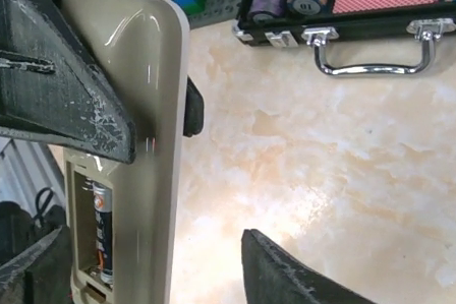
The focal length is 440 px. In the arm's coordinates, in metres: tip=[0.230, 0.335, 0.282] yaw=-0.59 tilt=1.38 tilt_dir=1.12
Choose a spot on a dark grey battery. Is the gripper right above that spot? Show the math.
Dark grey battery: at (103, 200)
Where the gripper would land: (156, 238)
Offset right in the picture ~ -0.014 m
Offset up in the picture ~ 0.014 m
Picture right, in the arm's axes = (cos(yaw), sin(yaw)) = (cos(-0.59), sin(-0.59)) = (0.831, -0.556)
Picture up, in the arm's axes = (-sin(yaw), cos(yaw)) = (0.556, 0.831)
Move = offset right * picture right + offset up * picture up = -0.014 * (0.831, -0.556) + 0.014 * (0.556, 0.831) = (-0.004, 0.019) m
Target = tip + move = (0.230, 0.335) + (-0.004, 0.019) = (0.226, 0.354) m
Length of the move = sqrt((-0.004)**2 + 0.019**2) = 0.019 m
Lined up (within 0.02 m)? 0.019 < 0.02, so yes
